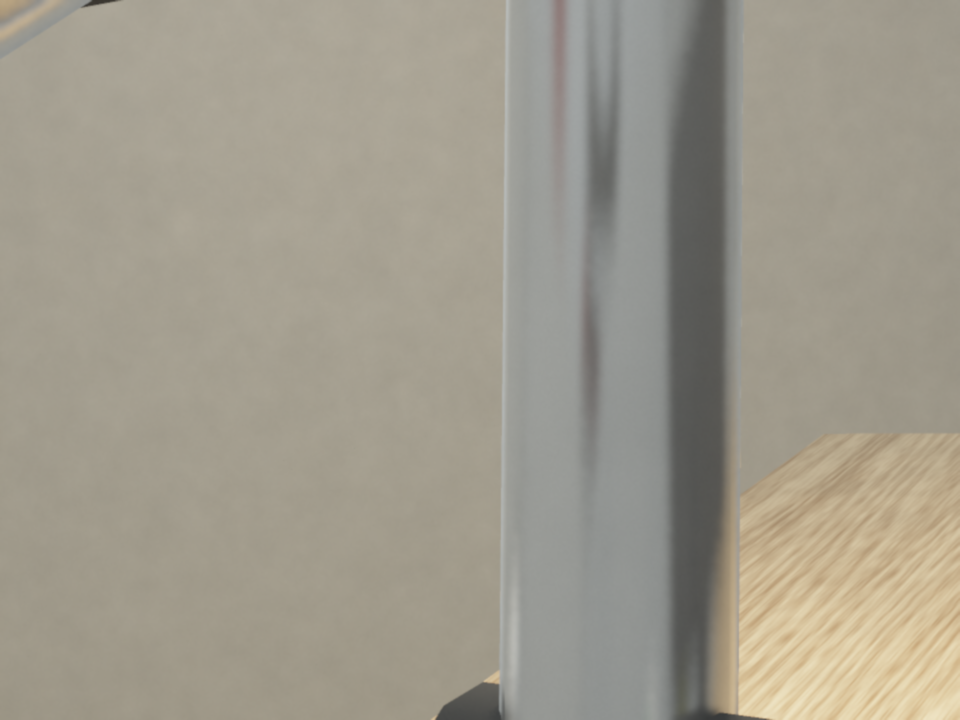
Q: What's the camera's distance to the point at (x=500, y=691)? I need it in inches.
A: ~21.1 inches
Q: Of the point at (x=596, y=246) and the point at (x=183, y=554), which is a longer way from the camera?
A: the point at (x=183, y=554)
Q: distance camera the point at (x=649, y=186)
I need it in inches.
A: ~19.8 inches
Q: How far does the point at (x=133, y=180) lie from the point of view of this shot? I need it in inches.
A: ~101.1 inches
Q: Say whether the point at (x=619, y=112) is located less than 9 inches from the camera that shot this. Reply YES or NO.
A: NO
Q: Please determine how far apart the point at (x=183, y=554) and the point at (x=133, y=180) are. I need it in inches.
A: ~21.7 inches
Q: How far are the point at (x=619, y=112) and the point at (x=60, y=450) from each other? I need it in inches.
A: ~87.2 inches
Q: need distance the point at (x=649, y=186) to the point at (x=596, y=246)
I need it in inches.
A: ~0.9 inches
